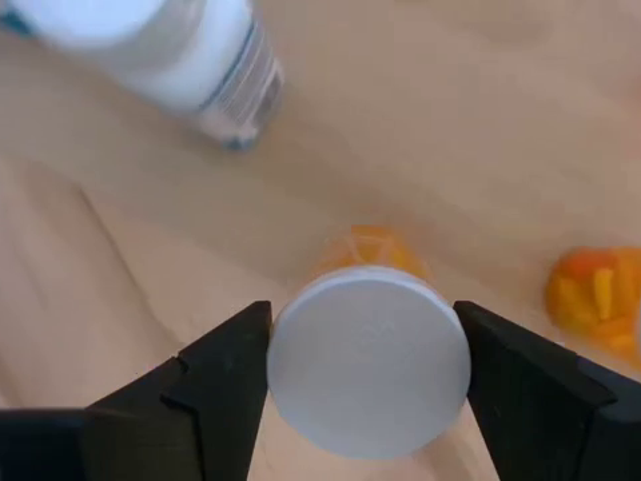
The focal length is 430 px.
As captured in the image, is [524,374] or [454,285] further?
[454,285]

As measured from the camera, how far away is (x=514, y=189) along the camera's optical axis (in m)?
0.162

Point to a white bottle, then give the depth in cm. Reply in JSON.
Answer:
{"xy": [170, 48], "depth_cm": 10.0}

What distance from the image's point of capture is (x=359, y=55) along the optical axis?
16.7cm

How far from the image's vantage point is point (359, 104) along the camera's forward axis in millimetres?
167

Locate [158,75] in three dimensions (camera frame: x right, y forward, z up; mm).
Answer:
(-39, 105, 40)

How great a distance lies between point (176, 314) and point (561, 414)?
0.298 m

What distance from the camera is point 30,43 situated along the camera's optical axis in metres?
0.178

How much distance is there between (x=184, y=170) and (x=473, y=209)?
11.3cm

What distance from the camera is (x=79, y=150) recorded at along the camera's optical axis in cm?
17.6

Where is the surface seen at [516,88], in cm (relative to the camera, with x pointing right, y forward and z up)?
(7.4, 16.2, 5.7)

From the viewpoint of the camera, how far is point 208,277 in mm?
322

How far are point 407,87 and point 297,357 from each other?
0.117m

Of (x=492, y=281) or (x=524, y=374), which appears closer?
(x=524, y=374)

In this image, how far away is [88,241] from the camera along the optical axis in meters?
0.330

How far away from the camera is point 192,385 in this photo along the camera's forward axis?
64mm

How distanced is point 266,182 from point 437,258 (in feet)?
0.237
